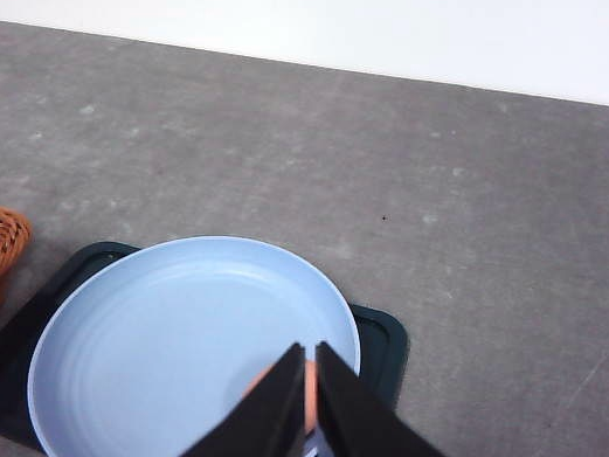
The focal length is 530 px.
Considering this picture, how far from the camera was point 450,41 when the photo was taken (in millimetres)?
650

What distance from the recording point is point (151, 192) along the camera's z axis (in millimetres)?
505

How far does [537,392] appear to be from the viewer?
344 millimetres

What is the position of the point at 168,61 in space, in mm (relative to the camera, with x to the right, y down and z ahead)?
(-186, -229, 730)

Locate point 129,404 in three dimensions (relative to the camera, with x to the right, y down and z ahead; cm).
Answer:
(-10.8, 10.9, 32.7)

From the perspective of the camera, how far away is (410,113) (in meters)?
0.623

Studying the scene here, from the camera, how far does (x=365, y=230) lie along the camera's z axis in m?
0.465

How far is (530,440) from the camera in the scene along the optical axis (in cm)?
32.0

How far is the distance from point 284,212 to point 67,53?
18.53 inches

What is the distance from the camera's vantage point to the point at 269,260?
1.303 feet

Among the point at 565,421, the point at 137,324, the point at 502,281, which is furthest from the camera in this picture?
the point at 502,281

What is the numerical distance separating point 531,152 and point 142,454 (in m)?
0.471

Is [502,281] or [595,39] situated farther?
[595,39]

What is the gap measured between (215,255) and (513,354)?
226mm

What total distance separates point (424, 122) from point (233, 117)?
0.727ft

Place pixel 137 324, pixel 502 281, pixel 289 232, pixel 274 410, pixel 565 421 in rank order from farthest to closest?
pixel 289 232 > pixel 502 281 > pixel 137 324 > pixel 565 421 > pixel 274 410

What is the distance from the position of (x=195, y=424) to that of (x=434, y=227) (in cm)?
26.3

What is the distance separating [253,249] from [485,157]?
0.291m

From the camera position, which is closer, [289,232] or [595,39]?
[289,232]

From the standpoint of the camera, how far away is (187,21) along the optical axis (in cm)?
74.4

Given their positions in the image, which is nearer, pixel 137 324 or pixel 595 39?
pixel 137 324

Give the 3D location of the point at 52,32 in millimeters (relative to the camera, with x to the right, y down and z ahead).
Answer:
(-381, -297, 807)

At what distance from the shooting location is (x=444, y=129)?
0.598 metres
